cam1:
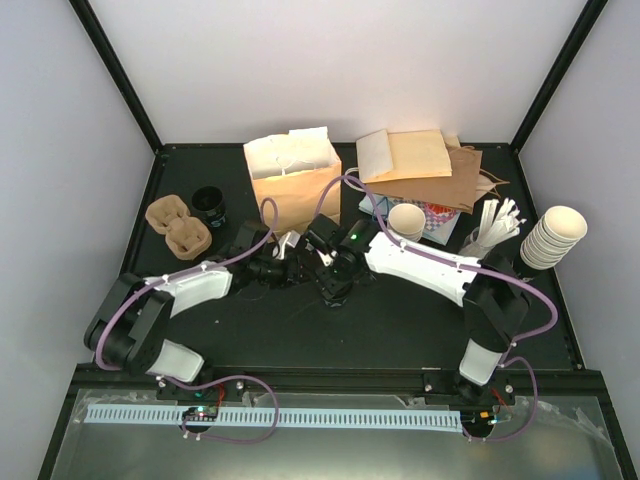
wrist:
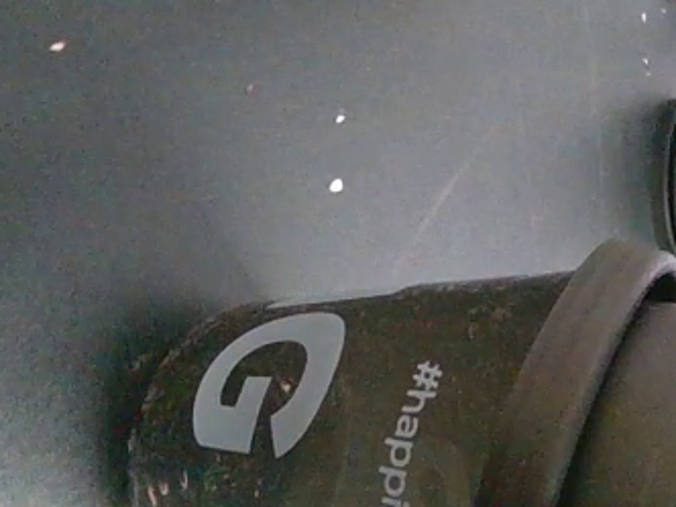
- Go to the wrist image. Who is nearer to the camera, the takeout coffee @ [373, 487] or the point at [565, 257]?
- the takeout coffee @ [373, 487]
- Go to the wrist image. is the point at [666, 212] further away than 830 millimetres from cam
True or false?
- false
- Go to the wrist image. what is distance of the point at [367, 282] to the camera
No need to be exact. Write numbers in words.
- two hundred twenty-one millimetres
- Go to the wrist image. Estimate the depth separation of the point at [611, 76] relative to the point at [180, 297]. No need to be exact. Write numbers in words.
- one hundred seventy-nine millimetres
